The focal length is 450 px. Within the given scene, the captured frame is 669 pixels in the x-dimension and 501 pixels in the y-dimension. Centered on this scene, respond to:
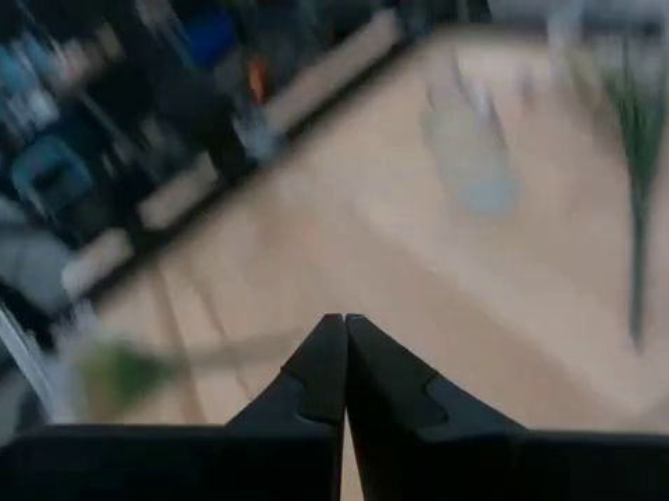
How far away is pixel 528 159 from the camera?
1.358 ft

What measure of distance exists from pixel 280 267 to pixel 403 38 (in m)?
0.436

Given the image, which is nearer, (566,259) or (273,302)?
(566,259)

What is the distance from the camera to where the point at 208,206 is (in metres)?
0.634

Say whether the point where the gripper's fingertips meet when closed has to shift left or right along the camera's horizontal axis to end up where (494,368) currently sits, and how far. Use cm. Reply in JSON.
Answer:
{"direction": "right", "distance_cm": 10.1}

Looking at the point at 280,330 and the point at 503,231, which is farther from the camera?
the point at 280,330

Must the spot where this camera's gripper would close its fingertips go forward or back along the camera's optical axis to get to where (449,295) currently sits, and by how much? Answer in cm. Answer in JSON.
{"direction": "forward", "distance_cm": 24.5}

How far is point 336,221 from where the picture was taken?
48.8 centimetres

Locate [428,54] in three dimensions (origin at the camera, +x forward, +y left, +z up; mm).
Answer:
(650, -132, 279)

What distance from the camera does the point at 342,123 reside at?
63.9 centimetres

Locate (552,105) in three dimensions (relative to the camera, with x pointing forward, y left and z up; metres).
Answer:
(0.450, -0.211, 0.141)

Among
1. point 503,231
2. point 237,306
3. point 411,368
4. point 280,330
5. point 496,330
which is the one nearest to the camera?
point 411,368

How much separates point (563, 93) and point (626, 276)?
0.230 metres

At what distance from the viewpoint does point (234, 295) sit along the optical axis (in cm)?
48.7

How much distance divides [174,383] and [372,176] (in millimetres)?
307

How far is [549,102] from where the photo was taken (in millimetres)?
454

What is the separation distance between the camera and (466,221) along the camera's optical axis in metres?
0.399

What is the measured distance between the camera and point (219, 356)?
1.411 ft

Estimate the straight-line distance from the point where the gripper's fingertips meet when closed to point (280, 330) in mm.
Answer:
316

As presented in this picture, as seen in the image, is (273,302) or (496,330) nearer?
(496,330)

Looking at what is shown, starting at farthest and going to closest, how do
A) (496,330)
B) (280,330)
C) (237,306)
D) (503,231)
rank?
(237,306) → (280,330) → (503,231) → (496,330)

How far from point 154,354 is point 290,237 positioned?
200 mm

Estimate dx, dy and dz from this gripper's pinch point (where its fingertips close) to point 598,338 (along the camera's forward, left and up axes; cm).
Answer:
(17.3, -15.7, -3.5)

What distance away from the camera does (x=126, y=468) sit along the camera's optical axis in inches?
1.31

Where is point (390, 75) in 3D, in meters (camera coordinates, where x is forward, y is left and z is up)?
(0.665, -0.081, 0.256)

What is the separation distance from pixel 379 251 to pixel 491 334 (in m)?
0.139

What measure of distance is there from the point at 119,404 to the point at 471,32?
25.38 inches
